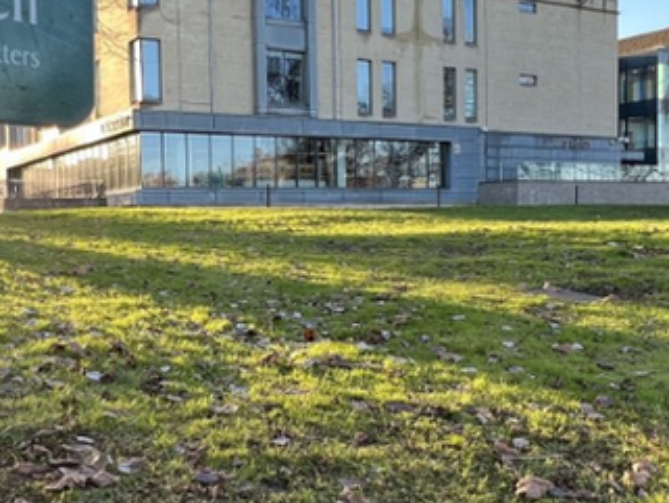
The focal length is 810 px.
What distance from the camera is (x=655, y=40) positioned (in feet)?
198

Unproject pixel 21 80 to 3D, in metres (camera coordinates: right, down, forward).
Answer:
(-0.64, -0.35, 1.58)

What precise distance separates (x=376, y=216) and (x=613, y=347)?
37.8ft

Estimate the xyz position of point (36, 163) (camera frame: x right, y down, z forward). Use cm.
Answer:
(-1474, -434, 3816)

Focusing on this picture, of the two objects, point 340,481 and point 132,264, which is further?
point 132,264

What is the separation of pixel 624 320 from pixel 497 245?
5.00m

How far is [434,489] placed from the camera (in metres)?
3.73

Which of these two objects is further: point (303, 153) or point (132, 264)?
point (303, 153)

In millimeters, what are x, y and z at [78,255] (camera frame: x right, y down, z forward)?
(-3514, 41, 10675)

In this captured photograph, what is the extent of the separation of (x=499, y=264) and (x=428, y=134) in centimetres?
2633

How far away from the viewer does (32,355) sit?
17.7ft

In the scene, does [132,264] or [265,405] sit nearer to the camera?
[265,405]

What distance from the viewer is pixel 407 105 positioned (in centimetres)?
3578

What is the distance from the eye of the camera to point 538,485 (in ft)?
12.5

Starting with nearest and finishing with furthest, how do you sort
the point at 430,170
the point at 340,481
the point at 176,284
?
the point at 340,481 → the point at 176,284 → the point at 430,170

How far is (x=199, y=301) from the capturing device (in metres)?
7.64

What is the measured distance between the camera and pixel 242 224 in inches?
602

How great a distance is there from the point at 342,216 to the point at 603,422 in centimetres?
1292

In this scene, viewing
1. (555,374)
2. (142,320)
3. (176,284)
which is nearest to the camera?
(555,374)

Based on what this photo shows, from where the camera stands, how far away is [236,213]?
57.2ft

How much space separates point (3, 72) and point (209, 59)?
29.4m

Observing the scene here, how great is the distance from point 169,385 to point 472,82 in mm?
34956

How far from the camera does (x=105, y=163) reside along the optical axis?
31.3 meters
